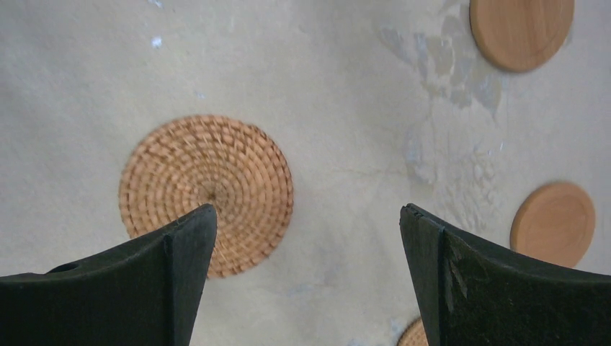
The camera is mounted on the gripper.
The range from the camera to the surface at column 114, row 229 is 8 in.
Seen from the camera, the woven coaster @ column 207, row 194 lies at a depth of 8 in.
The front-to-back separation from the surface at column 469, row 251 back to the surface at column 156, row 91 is 4 in.
